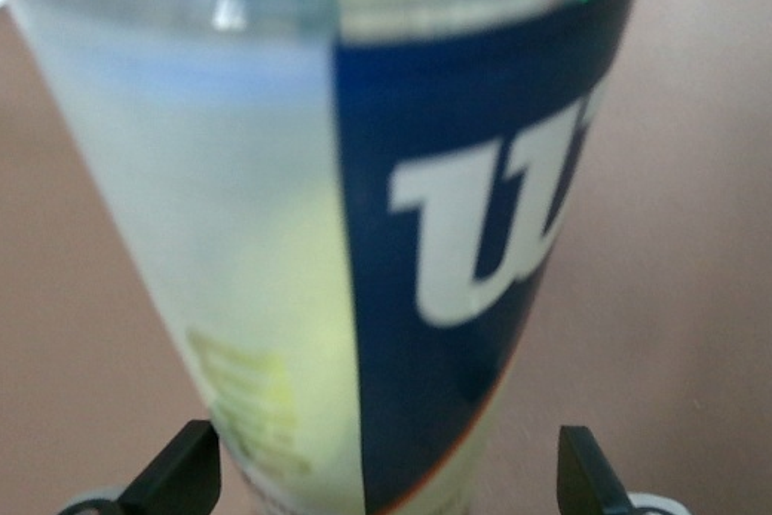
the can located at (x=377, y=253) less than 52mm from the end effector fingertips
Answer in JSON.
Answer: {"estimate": false}
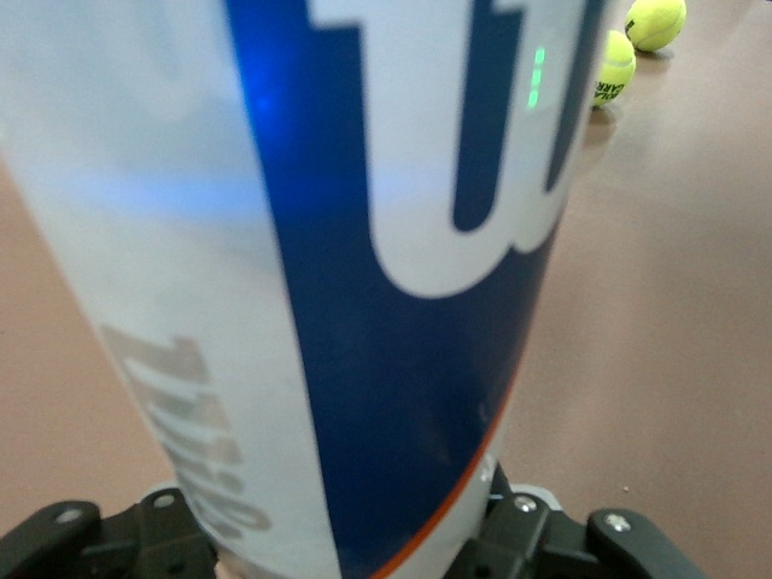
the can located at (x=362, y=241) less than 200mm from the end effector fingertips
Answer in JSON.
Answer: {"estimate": true}
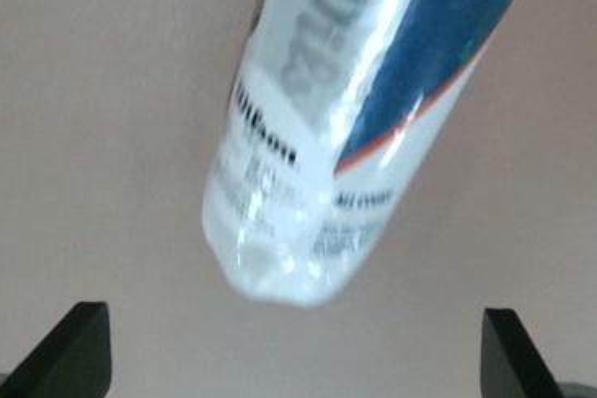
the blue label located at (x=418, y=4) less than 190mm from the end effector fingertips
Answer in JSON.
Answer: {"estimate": true}
